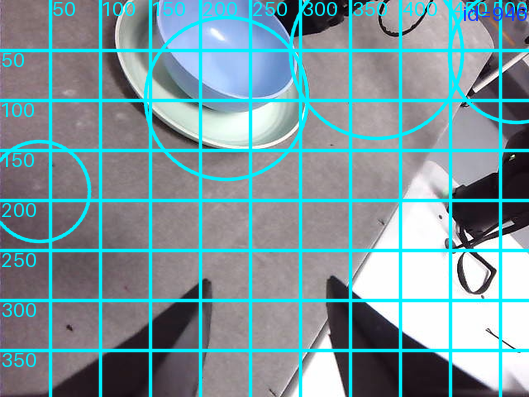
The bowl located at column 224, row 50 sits 13.8 inches from the gripper's fingertips.
